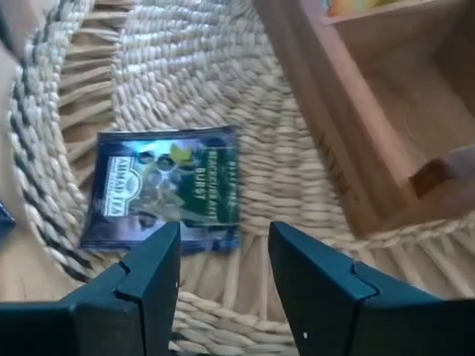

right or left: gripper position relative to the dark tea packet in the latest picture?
Right
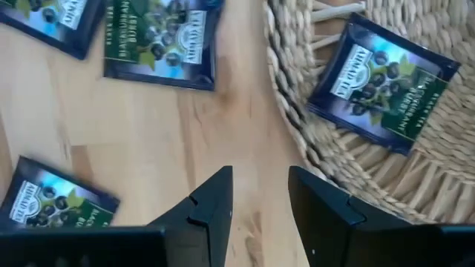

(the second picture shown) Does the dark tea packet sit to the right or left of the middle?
Right
